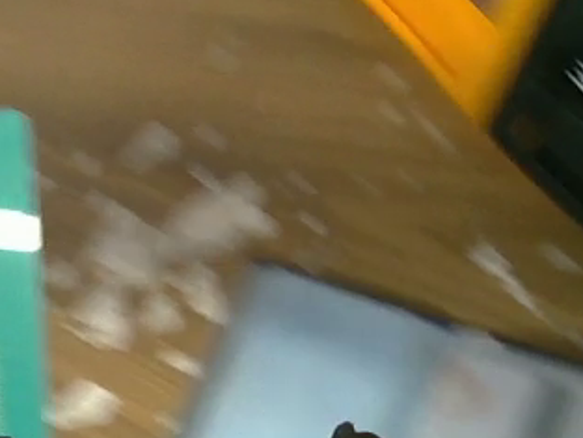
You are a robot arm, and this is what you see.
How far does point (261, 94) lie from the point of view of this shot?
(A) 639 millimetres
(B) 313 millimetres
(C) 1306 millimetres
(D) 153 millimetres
B
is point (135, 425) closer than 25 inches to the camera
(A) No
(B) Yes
B
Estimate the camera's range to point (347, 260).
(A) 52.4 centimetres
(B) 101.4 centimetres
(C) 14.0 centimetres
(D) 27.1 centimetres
D
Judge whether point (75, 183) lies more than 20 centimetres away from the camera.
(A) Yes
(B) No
A
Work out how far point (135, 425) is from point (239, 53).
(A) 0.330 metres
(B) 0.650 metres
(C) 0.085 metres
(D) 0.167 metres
D
